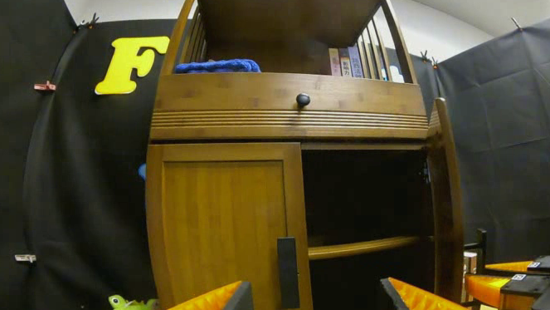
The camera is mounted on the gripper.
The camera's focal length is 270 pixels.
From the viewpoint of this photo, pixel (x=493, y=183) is 93.7 cm away.
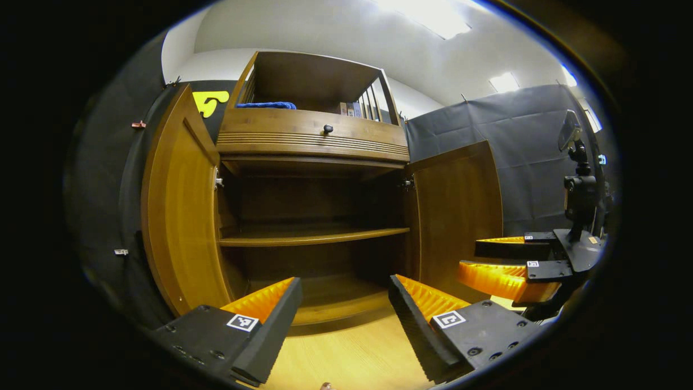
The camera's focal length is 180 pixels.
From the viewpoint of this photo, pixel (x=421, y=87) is 213.7 cm away.
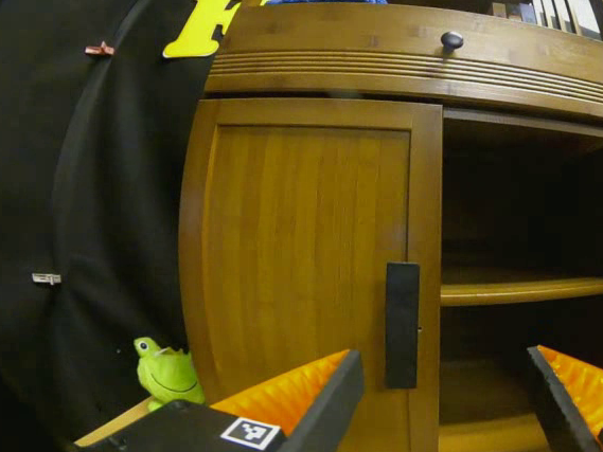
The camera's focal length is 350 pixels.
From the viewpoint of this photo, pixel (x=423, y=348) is 30.9 cm away.
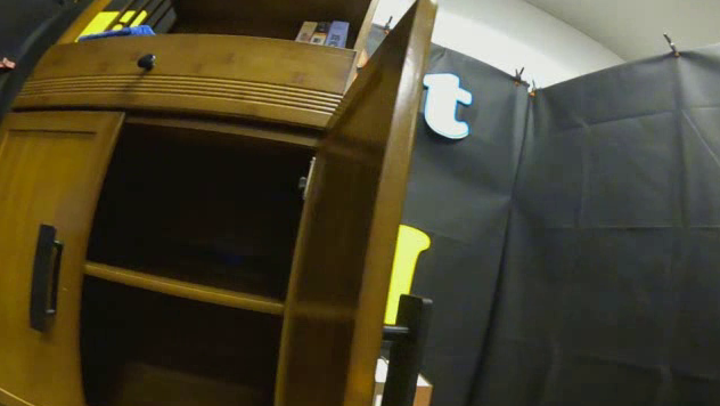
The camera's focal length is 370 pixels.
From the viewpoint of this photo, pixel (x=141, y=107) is 41.1 cm away.
